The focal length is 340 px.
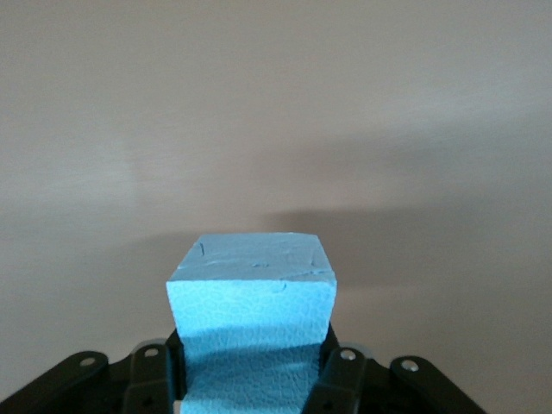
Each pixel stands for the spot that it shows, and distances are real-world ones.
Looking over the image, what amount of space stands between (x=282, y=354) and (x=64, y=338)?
22.0 cm

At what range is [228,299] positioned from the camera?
4.56 inches

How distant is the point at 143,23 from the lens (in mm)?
233

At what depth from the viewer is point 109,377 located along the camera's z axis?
108 mm

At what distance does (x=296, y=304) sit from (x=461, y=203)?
196 mm

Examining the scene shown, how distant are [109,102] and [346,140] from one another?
0.570 feet

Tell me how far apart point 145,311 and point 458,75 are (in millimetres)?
296

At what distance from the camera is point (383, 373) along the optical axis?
4.45 inches

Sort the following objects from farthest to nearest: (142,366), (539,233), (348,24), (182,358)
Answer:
(539,233) > (348,24) > (182,358) > (142,366)

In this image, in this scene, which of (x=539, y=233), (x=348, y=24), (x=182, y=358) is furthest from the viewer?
(x=539, y=233)

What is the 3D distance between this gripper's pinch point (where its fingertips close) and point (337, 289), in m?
0.11

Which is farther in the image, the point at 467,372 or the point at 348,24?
the point at 467,372

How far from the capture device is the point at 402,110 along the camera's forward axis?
246 mm

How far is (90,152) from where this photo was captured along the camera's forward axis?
0.796ft

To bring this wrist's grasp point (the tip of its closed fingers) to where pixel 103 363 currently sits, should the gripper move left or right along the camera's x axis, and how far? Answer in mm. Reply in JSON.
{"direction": "left", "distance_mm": 48}

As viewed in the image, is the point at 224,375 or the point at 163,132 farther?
the point at 163,132

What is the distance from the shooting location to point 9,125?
239 mm

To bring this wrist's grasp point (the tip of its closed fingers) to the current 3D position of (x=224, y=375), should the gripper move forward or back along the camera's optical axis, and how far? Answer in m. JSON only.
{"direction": "back", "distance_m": 0.040}

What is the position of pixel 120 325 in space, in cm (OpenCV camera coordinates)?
(-12.3, 8.9, 25.8)

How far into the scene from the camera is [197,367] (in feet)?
0.41

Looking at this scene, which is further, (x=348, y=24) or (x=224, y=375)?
(x=348, y=24)

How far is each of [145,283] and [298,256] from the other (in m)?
0.17

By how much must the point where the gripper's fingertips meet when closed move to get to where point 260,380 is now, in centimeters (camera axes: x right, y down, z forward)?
(0.4, 0.2, -3.9)

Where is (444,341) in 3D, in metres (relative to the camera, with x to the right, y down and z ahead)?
(0.134, 0.106, 0.268)

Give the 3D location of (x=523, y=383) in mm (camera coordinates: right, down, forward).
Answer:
(202, 143, 275)

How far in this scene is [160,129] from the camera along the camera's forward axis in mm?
242

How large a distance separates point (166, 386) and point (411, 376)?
0.238ft
